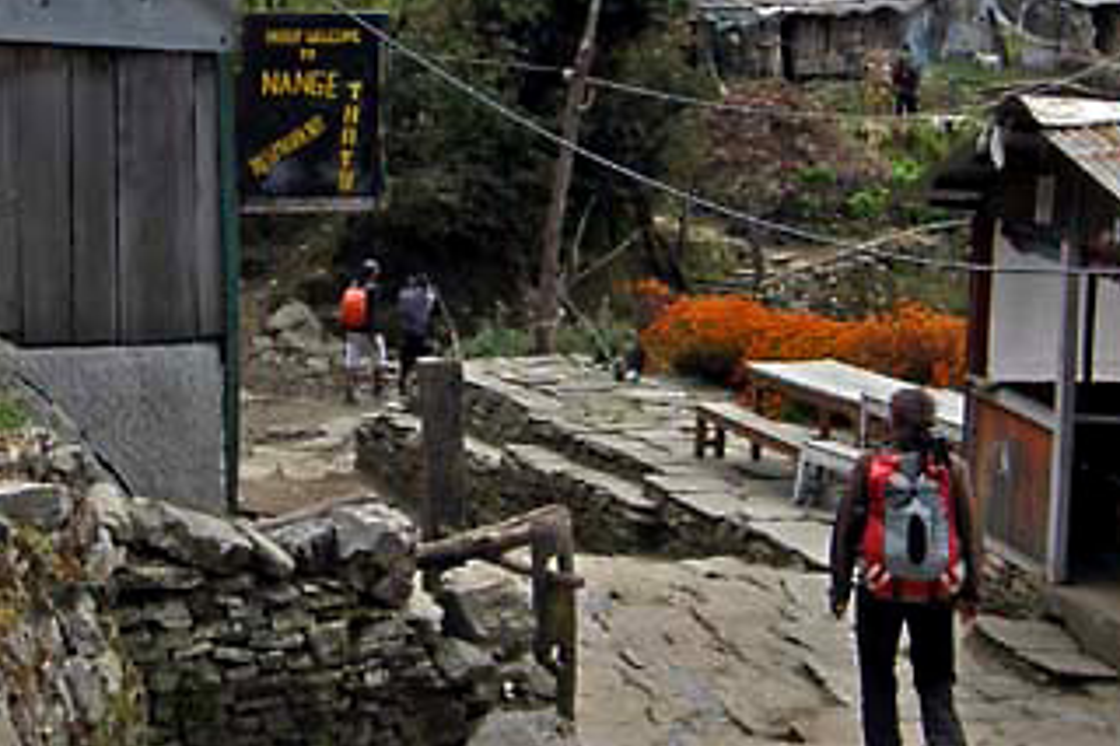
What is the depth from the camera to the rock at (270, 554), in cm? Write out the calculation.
Edge pixels: (247, 523), (289, 577)
Real size across the view ≈ 26.5 cm
Apparent size = √((289 - 247)² + (577 - 523)²) = 68 px
Focal length ≈ 2300 px
Depth = focal length × real size / apparent size = 2300 × 26.5 / 68 = 896.3 cm
